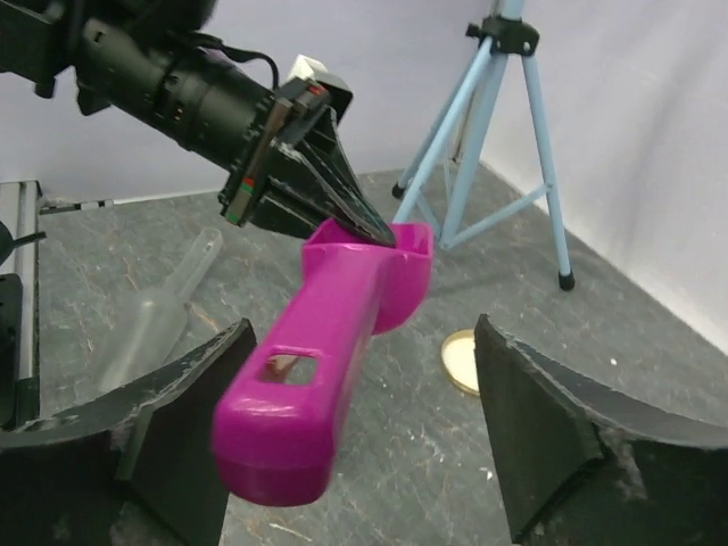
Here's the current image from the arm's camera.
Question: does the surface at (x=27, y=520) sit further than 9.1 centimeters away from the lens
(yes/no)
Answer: no

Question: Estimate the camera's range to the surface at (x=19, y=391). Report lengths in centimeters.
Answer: It's about 42.6 centimeters away.

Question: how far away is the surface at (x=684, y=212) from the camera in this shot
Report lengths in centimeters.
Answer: The camera is 62.3 centimeters from the surface at (x=684, y=212).

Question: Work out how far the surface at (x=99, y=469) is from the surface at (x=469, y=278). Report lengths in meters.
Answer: About 0.596 meters apart.

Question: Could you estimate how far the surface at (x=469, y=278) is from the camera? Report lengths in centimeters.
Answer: The camera is 63.5 centimeters from the surface at (x=469, y=278).

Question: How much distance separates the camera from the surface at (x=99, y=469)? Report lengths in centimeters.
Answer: 6.4 centimeters, roughly.

